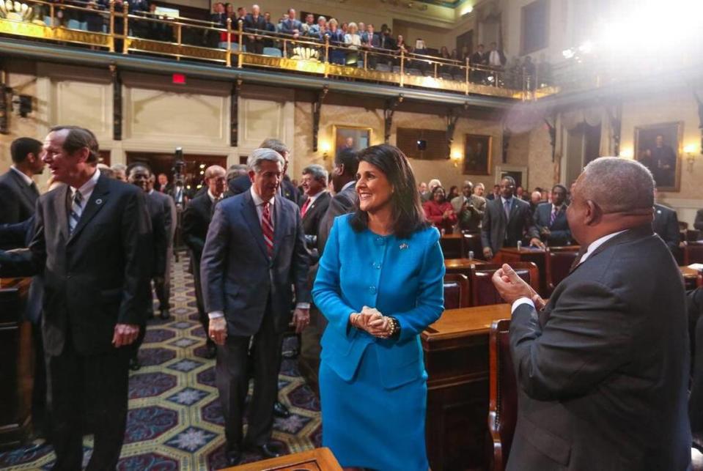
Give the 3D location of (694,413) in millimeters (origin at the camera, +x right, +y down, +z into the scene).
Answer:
(1551, 805, 2051)

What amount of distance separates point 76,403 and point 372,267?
1.73 meters

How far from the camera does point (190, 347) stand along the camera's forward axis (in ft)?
15.3

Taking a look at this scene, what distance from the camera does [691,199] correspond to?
438 inches

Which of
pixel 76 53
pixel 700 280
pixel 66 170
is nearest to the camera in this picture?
pixel 66 170

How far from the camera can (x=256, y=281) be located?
8.59ft

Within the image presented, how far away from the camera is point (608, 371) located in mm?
1152

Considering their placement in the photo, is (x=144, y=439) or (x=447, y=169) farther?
(x=447, y=169)

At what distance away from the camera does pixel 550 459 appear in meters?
1.28

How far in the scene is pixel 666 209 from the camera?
5090 mm

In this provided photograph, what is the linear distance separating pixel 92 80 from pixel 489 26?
13.7 m

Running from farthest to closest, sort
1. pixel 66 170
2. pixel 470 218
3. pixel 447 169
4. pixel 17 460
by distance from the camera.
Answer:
pixel 447 169, pixel 470 218, pixel 17 460, pixel 66 170

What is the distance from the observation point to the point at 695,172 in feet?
36.3

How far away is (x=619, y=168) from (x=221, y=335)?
2.04 metres

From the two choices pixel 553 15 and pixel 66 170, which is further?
pixel 553 15

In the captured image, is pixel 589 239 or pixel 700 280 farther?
pixel 700 280

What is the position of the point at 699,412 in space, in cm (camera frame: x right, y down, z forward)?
(157, 79, 204)

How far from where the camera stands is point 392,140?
13.8m

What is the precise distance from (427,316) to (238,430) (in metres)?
1.57

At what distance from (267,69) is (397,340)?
36.1ft

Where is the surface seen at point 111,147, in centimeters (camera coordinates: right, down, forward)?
(-562, -206, 1062)

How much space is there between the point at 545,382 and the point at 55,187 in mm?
2393

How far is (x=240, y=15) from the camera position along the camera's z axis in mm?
11727
